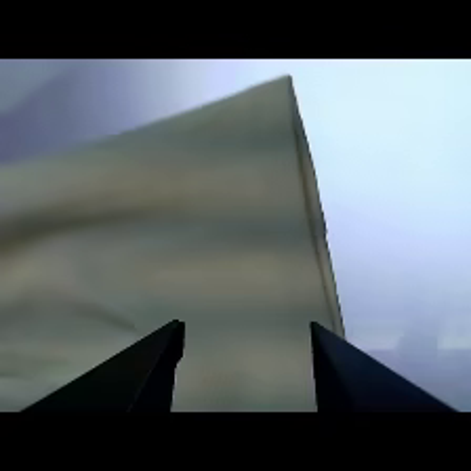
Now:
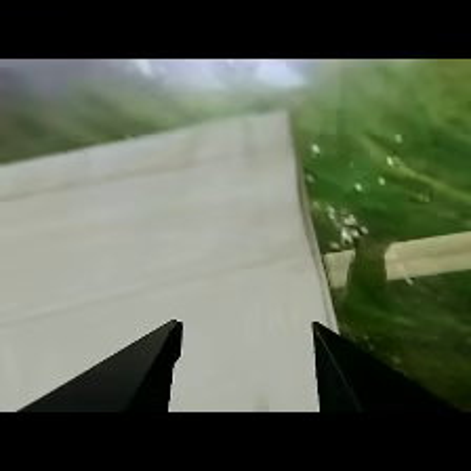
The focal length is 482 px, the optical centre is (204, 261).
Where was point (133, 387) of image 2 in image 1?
on the gripper
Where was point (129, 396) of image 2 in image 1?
on the gripper
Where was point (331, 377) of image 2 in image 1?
on the gripper
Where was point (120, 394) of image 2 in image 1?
on the gripper
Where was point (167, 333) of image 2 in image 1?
on the gripper
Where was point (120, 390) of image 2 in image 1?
on the gripper
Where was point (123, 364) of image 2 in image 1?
on the gripper
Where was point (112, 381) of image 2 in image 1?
on the gripper
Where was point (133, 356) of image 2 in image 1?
on the gripper
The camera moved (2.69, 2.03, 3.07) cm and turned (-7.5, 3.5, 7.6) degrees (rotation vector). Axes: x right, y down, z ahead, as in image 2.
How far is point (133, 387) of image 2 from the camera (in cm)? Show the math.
Same point in image 1: it moves with the camera, so can't triangulate
Depth by eye ≈ 11.9 cm
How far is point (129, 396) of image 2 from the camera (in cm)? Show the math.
Same point in image 1: it moves with the camera, so can't triangulate
Depth by eye ≈ 11.6 cm
